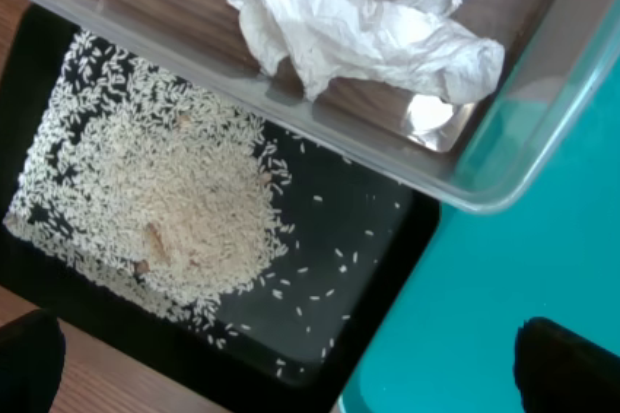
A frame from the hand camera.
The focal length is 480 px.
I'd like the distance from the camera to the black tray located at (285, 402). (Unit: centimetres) 32.1 centimetres
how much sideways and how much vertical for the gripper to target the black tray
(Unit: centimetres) left: 0.5 centimetres and down: 21.1 centimetres
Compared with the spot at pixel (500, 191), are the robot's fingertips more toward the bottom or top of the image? bottom
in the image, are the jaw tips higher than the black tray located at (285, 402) yes
